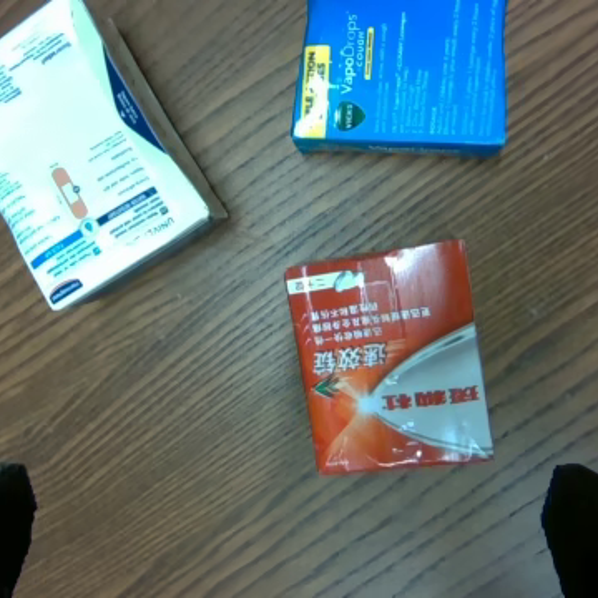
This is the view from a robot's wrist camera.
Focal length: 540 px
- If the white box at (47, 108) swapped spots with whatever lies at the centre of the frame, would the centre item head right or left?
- Left
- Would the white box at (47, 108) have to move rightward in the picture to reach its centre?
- Yes
